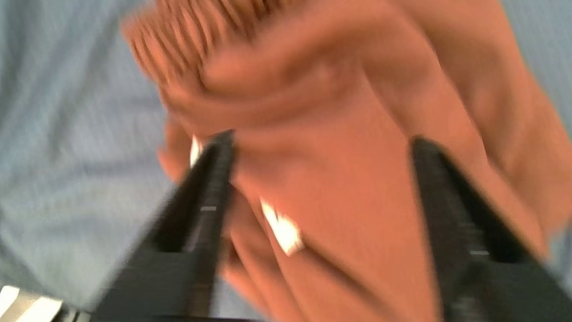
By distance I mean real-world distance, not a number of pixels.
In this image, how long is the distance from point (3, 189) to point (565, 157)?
0.373 meters

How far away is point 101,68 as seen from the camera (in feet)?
0.862

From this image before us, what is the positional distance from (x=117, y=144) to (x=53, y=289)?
0.461 feet

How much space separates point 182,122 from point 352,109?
0.106 meters

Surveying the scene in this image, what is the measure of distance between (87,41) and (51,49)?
0.027m

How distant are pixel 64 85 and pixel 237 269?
0.182 metres

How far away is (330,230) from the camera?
0.596 ft

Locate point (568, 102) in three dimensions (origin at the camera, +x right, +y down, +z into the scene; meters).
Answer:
(0.157, -0.032, 0.201)

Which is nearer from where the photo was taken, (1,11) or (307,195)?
(307,195)

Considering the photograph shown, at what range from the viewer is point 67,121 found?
265mm

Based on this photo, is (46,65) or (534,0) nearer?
(534,0)

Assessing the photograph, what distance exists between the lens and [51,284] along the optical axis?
302mm

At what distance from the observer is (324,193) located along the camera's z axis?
0.595 feet

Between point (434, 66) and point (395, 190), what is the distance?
0.072 metres

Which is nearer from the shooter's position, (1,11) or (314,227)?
(314,227)

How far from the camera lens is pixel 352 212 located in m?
0.180

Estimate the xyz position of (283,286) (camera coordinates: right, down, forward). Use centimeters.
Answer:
(-0.1, 6.9, 20.3)

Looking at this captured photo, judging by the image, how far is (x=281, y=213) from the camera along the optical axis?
0.186 metres

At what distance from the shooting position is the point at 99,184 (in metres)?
0.271

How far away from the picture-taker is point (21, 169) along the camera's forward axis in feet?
0.895

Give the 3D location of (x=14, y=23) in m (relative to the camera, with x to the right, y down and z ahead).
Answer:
(-0.192, -0.097, 0.261)
